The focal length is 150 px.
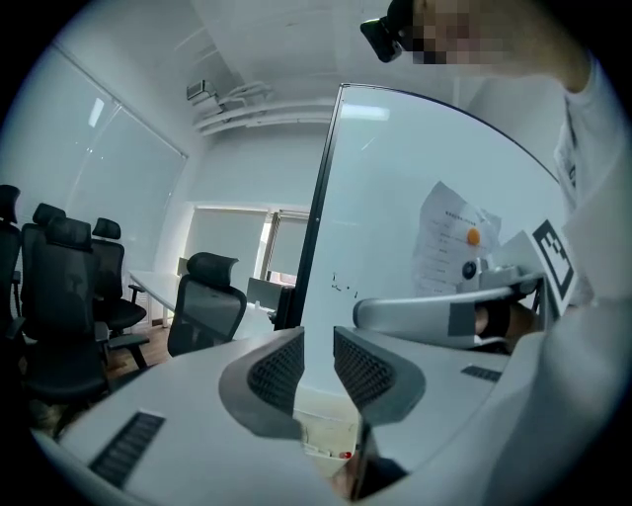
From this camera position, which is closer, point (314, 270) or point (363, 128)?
point (314, 270)

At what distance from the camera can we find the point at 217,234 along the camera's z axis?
1.621 meters

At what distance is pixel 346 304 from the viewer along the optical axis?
0.218 m

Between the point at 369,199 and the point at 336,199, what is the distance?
0.185ft

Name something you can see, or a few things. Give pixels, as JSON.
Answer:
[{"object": "red marker cap", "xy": [345, 456]}, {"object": "tray", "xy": [318, 436]}]

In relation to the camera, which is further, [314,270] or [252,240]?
[252,240]

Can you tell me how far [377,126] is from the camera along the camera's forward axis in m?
0.252

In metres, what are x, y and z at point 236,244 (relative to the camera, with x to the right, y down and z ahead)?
(-0.919, -0.101, 1.577)

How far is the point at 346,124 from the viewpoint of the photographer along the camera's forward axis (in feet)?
0.864

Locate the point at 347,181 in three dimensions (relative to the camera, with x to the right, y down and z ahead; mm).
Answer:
(52, -126, 243)

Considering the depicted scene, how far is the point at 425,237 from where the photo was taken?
8.18 inches

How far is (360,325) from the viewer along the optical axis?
0.091 metres

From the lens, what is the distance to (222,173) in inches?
61.50

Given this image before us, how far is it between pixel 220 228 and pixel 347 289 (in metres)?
1.894

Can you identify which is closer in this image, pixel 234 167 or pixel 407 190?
pixel 407 190

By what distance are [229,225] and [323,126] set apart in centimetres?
163.4

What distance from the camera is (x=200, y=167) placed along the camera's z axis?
5.364 feet

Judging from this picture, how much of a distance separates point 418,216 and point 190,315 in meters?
1.111
